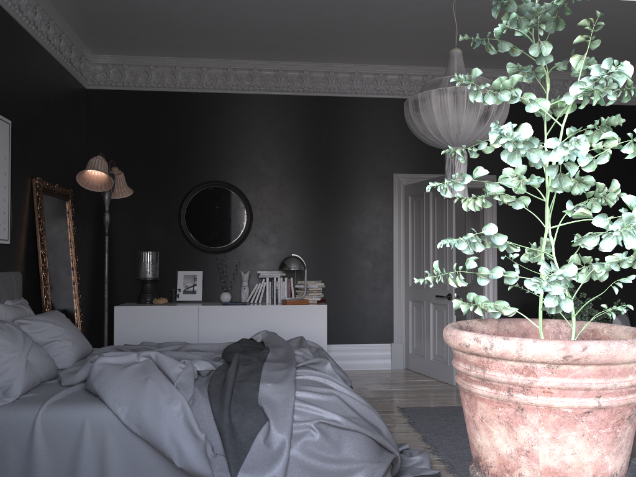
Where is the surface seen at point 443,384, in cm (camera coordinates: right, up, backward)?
(142, -152, -623)

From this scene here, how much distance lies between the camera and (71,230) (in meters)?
6.08

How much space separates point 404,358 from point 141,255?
3523mm

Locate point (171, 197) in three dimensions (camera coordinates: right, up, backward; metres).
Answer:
(-1.84, 0.65, -6.89)

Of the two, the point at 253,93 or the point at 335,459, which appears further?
the point at 253,93

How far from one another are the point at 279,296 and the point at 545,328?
5.58 m

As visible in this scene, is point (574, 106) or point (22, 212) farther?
point (22, 212)

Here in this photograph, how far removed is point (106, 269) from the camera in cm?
538

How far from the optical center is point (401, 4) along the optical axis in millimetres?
5393

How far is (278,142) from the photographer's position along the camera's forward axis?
23.1 feet

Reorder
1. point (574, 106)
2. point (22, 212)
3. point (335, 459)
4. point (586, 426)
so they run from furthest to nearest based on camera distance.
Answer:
point (22, 212) > point (335, 459) > point (574, 106) > point (586, 426)

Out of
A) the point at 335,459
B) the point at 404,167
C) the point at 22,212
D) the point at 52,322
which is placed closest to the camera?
the point at 335,459

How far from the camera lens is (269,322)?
20.7ft

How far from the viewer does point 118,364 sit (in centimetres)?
338

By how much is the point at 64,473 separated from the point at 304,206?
4573 mm

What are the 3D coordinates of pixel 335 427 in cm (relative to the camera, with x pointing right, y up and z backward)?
(10, -98, -305)

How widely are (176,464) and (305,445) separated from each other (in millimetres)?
682

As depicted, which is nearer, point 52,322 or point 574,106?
point 574,106

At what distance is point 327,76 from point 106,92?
276 centimetres

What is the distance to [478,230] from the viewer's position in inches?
298

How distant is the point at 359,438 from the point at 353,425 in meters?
0.08

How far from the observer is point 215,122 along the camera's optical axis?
6966 millimetres

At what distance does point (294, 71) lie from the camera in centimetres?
701
